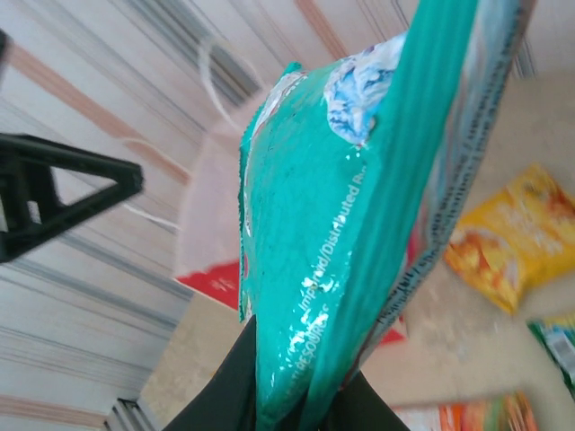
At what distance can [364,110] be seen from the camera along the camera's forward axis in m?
0.060

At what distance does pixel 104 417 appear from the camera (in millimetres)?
732

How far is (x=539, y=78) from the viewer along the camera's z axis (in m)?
0.486

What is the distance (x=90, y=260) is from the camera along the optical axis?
0.688 meters

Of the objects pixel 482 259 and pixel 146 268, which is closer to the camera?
pixel 482 259

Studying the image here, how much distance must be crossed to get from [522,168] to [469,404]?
0.285 metres

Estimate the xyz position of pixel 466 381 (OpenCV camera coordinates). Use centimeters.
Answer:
(18.5, 17.2, 35.9)

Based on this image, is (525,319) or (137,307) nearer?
(525,319)

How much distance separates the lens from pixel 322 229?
0.197ft

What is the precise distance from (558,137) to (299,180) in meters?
0.493

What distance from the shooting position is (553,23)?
431 millimetres

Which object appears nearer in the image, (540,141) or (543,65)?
(540,141)

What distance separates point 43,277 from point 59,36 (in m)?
0.433

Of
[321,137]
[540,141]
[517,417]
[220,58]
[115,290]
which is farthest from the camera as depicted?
[220,58]

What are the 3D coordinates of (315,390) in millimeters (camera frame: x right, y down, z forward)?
(5, 30, 60)

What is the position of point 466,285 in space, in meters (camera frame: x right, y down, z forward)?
(0.210, 0.083, 0.407)

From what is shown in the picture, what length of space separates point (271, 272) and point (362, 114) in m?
0.034

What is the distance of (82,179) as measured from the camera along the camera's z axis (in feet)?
2.182

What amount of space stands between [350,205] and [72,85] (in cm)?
74.5

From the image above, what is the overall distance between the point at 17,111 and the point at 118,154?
0.171 meters

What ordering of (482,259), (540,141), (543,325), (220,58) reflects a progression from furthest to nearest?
(220,58)
(540,141)
(482,259)
(543,325)

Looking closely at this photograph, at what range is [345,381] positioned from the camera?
6.2cm

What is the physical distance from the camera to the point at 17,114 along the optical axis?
0.594m
